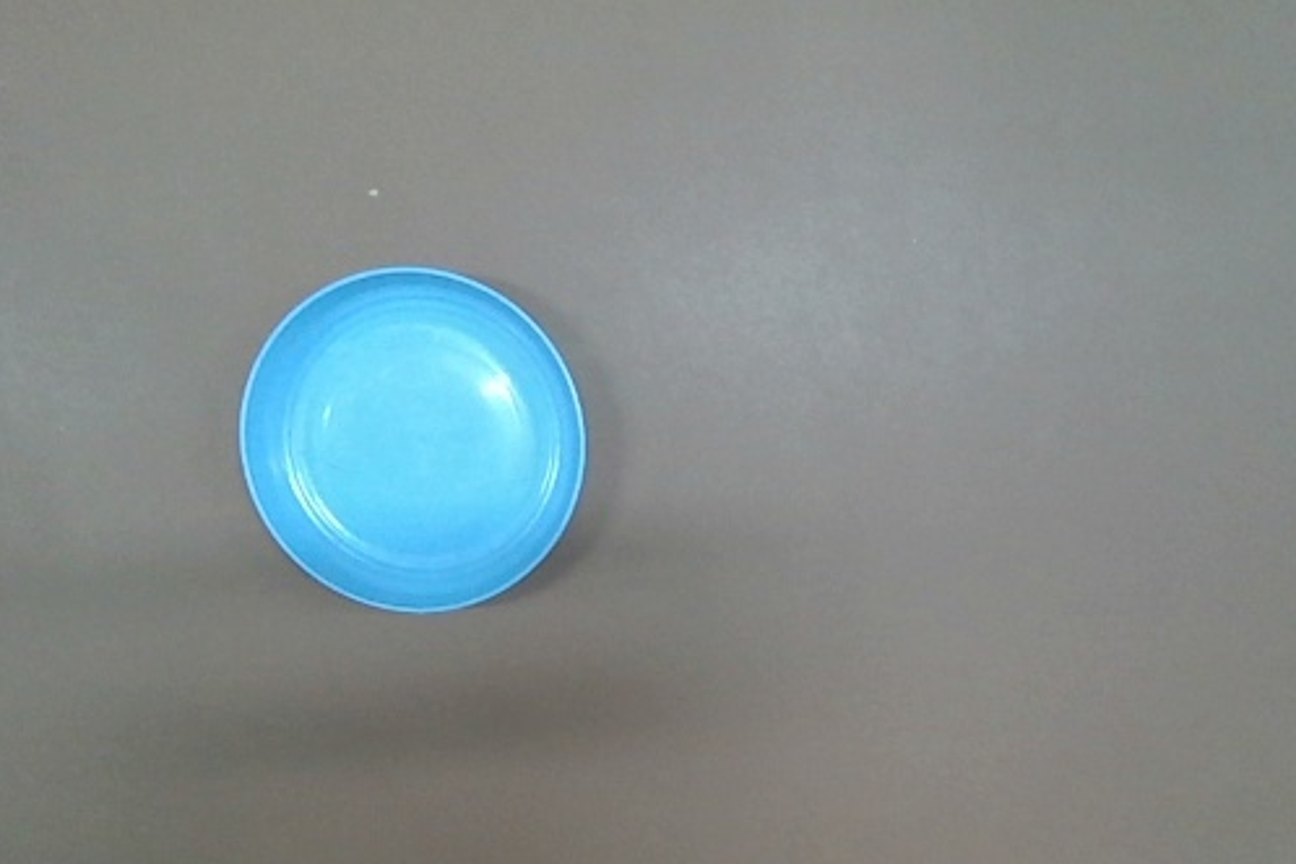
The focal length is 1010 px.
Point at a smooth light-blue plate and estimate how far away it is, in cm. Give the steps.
Pixel: (412, 409)
Endpoints: (240, 439), (584, 439)
Apparent size = 584 - 240 = 344 px
True size ~ 19.7 cm
Distance = focal length * true size / apparent size = 1010 * 19.7 / 344 = 57.8 cm
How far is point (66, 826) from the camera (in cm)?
63.0
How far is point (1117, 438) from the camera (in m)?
0.615
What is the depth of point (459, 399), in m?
0.589
